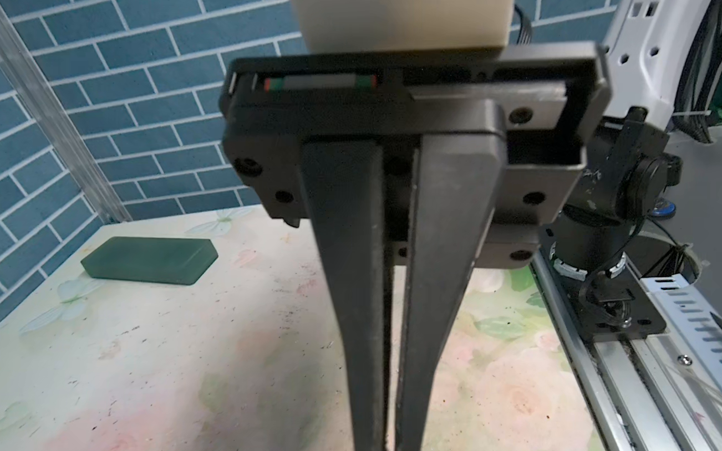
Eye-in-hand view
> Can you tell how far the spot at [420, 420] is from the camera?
Relative to the camera, the spot at [420, 420] sits at a depth of 8.4 cm.
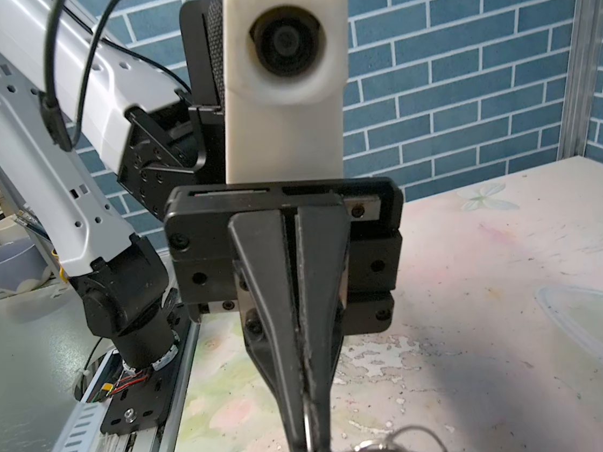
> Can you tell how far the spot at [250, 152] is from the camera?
Relative to the camera, the spot at [250, 152] sits at a depth of 14.0 cm.
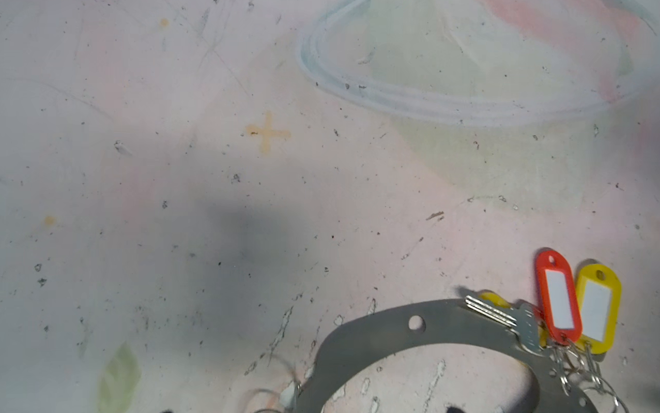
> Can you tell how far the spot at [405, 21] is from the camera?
Relative to the camera, the spot at [405, 21] sits at a depth of 23.1 cm.
